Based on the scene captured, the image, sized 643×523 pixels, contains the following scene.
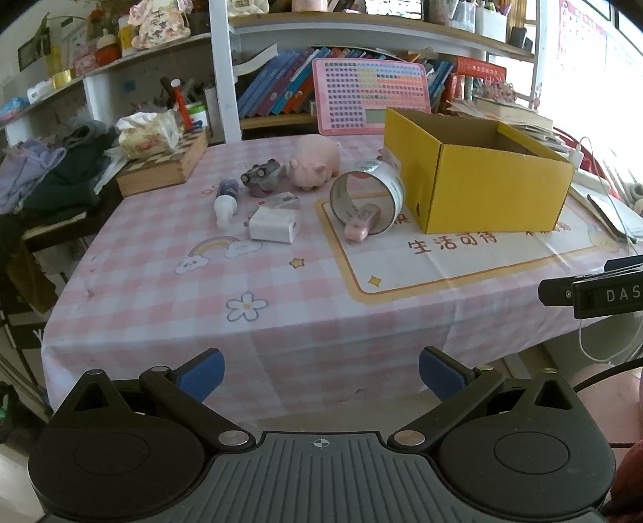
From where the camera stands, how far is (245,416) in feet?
1.072

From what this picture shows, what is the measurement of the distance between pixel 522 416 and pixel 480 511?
0.033 metres

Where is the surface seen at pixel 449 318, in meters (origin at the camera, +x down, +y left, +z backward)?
(0.042, -0.129, -0.288)

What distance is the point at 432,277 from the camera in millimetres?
301

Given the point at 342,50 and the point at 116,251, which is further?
the point at 342,50

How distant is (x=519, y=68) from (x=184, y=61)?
1280 millimetres

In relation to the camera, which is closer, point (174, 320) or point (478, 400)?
point (478, 400)

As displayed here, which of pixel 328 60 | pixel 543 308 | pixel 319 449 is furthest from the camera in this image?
pixel 328 60

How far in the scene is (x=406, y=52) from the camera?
2.423 feet

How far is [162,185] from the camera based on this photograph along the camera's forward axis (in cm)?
49.7

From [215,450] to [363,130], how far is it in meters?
0.773

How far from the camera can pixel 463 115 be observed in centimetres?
65.7

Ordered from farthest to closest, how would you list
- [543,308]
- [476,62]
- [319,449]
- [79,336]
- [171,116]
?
[476,62] > [171,116] > [543,308] > [79,336] > [319,449]

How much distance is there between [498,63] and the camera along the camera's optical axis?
2.657 feet

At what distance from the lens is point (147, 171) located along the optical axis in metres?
0.475

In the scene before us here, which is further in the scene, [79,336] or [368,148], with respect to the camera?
[368,148]

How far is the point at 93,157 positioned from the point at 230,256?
48.4 centimetres

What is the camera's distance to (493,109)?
62.6 cm

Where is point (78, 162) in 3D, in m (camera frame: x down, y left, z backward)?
(-0.250, 0.534, -0.455)

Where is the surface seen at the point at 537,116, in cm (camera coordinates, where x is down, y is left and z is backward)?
(-46.0, -61.2, -59.9)

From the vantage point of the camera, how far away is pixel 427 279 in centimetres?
30.0

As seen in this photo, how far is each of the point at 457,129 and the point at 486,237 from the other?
9.40 inches

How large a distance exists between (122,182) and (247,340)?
457 mm
